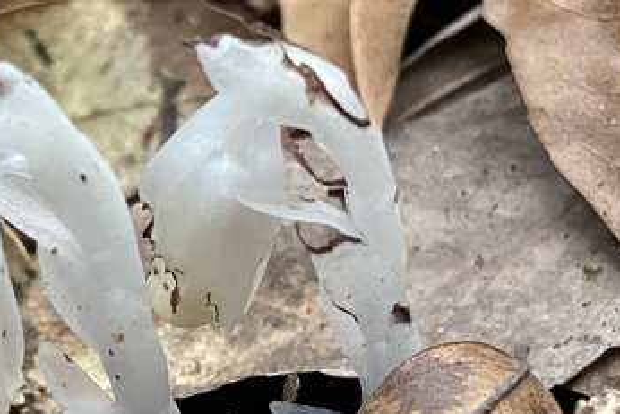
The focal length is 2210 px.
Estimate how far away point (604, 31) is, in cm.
18.9
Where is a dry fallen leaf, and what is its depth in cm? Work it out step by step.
Pixel: (509, 239)
Edge pixels: (420, 117), (592, 361)
Span in pixels = sqrt((592 - 420)**2 + (361 - 117)**2) = 299 px
Actual span ~ 2.5 cm
Depth = focal length * actual span / span in pixels = 2210 * 2.5 / 299 = 18.5 cm
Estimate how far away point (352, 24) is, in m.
0.207
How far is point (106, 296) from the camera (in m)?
0.159
